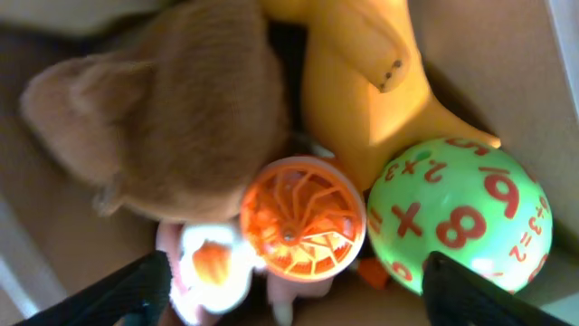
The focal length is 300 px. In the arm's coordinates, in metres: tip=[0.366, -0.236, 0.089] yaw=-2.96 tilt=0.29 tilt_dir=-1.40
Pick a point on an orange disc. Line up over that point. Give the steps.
Orange disc: pixel (302, 207)
Where the gripper would land: (288, 248)
Error right in the picture ≈ 0.005 m
Error up in the picture ≈ 0.015 m
Picture right, in the arm's axes = (cos(yaw), sin(yaw)) = (cos(-2.96), sin(-2.96)) = (-0.984, -0.181)
Picture up, in the arm's axes = (-sin(yaw), cos(yaw)) = (0.181, -0.984)
Move = error right × picture right + error up × picture up = 0.005 × (-0.984, -0.181) + 0.015 × (0.181, -0.984) = (-0.002, -0.016) m
New position = tip + move = (0.366, -0.236) + (-0.002, -0.016) = (0.364, -0.252) m
Distance to move = √((-0.002)² + (-0.016)²) = 0.016 m
Lined up already (within 0.02 m)? 0.016 < 0.02, so yes
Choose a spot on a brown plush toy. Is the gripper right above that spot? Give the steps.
Brown plush toy: pixel (156, 116)
Where the gripper would land: (288, 248)
Error right in the picture ≈ -0.045 m
Error up in the picture ≈ 0.048 m
Picture right, in the arm's axes = (cos(yaw), sin(yaw)) = (cos(-2.96), sin(-2.96)) = (-0.984, -0.181)
Picture up, in the arm's axes = (-sin(yaw), cos(yaw)) = (0.181, -0.984)
Move = error right × picture right + error up × picture up = -0.045 × (-0.984, -0.181) + 0.048 × (0.181, -0.984) = (0.053, -0.039) m
New position = tip + move = (0.366, -0.236) + (0.053, -0.039) = (0.419, -0.275) m
Distance to move = √(0.053² + (-0.039)²) = 0.066 m
Lined up (within 0.02 m)? 0.066 ≥ 0.02, so no
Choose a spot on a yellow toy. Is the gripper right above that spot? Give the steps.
Yellow toy: pixel (374, 112)
Where the gripper would land: (288, 248)
Error right in the picture ≈ 0.030 m
Error up in the picture ≈ 0.049 m
Picture right, in the arm's axes = (cos(yaw), sin(yaw)) = (cos(-2.96), sin(-2.96)) = (-0.984, -0.181)
Picture up, in the arm's axes = (-sin(yaw), cos(yaw)) = (0.181, -0.984)
Move = error right × picture right + error up × picture up = 0.030 × (-0.984, -0.181) + 0.049 × (0.181, -0.984) = (-0.021, -0.054) m
New position = tip + move = (0.366, -0.236) + (-0.021, -0.054) = (0.345, -0.290) m
Distance to move = √((-0.021)² + (-0.054)²) = 0.058 m
Lined up (within 0.02 m)? 0.058 ≥ 0.02, so no
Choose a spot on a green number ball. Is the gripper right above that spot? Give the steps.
Green number ball: pixel (457, 202)
Where the gripper would land: (288, 248)
Error right in the picture ≈ 0.053 m
Error up in the picture ≈ 0.022 m
Picture right, in the arm's axes = (cos(yaw), sin(yaw)) = (cos(-2.96), sin(-2.96)) = (-0.984, -0.181)
Picture up, in the arm's axes = (-sin(yaw), cos(yaw)) = (0.181, -0.984)
Move = error right × picture right + error up × picture up = 0.053 × (-0.984, -0.181) + 0.022 × (0.181, -0.984) = (-0.048, -0.031) m
New position = tip + move = (0.366, -0.236) + (-0.048, -0.031) = (0.318, -0.267) m
Distance to move = √((-0.048)² + (-0.031)²) = 0.057 m
Lined up (within 0.02 m)? 0.057 ≥ 0.02, so no
